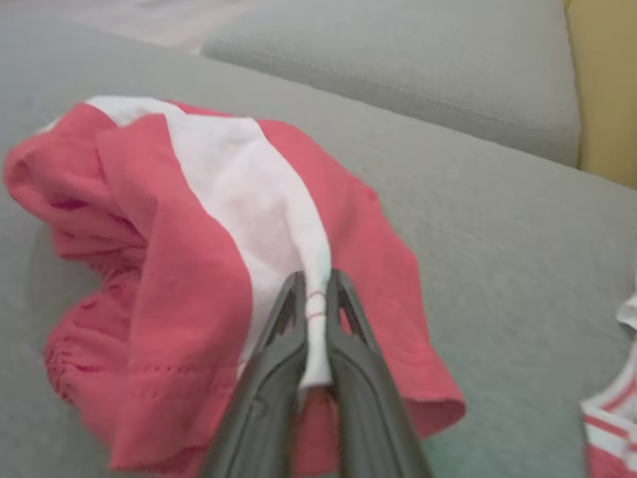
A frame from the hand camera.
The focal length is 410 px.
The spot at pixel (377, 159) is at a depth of 301 mm.
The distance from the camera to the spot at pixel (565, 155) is 514 mm.
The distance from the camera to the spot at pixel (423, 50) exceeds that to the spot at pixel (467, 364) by 384 mm.
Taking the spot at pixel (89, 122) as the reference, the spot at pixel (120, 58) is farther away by 227 mm.
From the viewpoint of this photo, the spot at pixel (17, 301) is 184 mm away.
